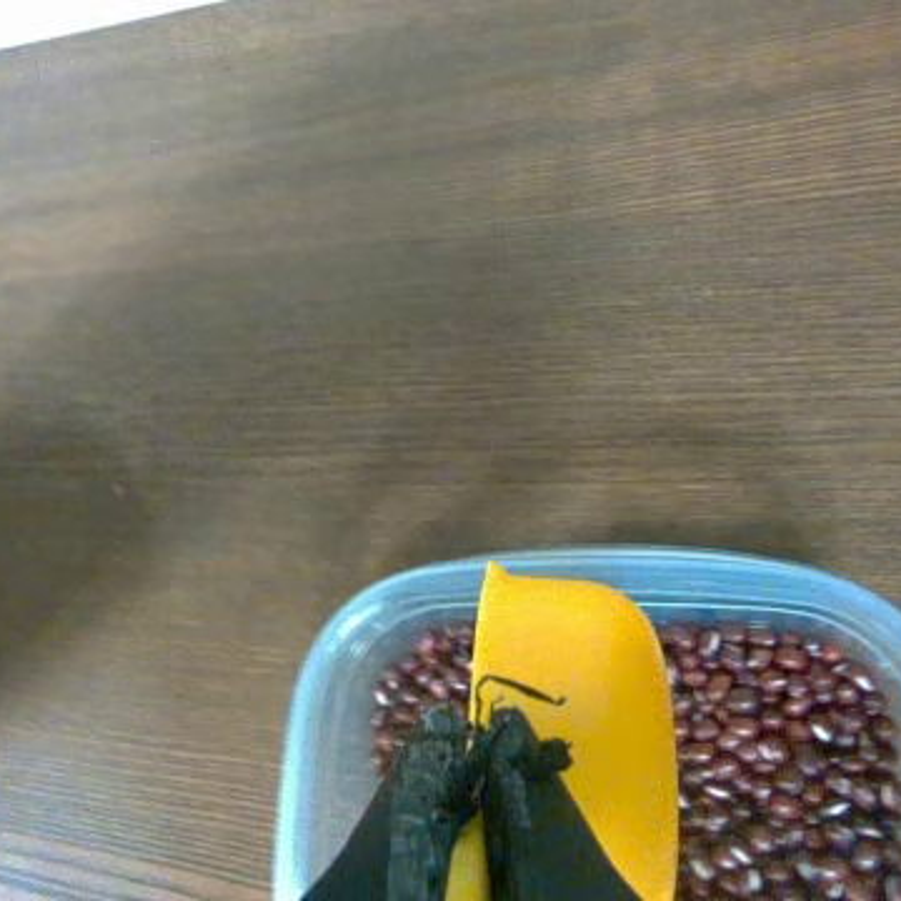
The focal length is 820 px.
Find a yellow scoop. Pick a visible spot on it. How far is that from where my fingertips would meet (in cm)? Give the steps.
Where the fingertips would meet: pixel (481, 748), depth ≈ 9.5 cm
Yellow scoop: pixel (566, 639), depth ≈ 12.3 cm
Forward = object depth - fingertip depth = 12.3 - 9.5 = 2.8 cm
Right of the fingertips ≈ 1.3 cm
Down from the fingertips ≈ -0.6 cm
Straight-line distance = sqrt(forward^2 + right^2 + down^2) = sqrt(2.8^2 + 1.3^2 + (-0.6)^2) = 3.1 cm
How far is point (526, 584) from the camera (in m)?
0.135
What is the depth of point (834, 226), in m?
0.282
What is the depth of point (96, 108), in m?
0.406
